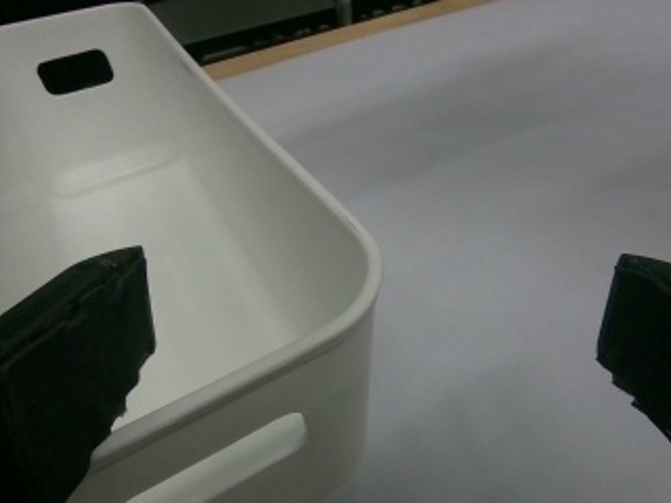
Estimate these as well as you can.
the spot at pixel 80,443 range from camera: 6.1 centimetres
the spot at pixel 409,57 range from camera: 41.9 centimetres
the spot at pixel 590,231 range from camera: 23.6 centimetres
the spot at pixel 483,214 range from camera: 25.2 centimetres
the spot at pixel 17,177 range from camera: 23.0 centimetres
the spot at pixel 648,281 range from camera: 7.4 centimetres
